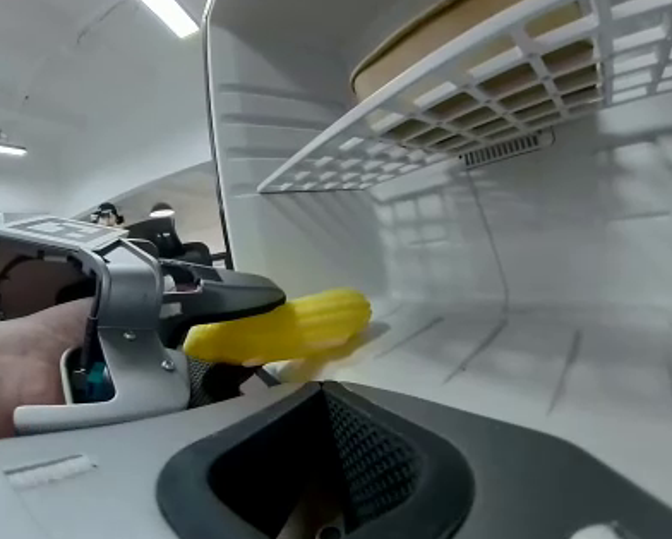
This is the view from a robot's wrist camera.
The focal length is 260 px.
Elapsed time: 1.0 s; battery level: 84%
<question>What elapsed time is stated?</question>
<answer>The stated elapsed time is 1.0 s.</answer>
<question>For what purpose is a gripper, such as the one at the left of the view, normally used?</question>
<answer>A gripper is normally used for grasping and moving objects.</answer>
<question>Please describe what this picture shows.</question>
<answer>The picture shows a gripper holding a yellow, corn-like object inside a white compartment, with a white grid shelf above it and a hand visible at the left.</answer>
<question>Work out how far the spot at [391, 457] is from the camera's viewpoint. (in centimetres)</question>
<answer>It's 7.1 cm away.</answer>
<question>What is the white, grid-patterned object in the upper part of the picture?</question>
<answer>A wire-style shelf</answer>
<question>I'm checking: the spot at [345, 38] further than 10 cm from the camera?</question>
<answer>yep</answer>
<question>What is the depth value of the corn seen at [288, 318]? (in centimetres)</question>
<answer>Approximately 19.8 cm.</answer>
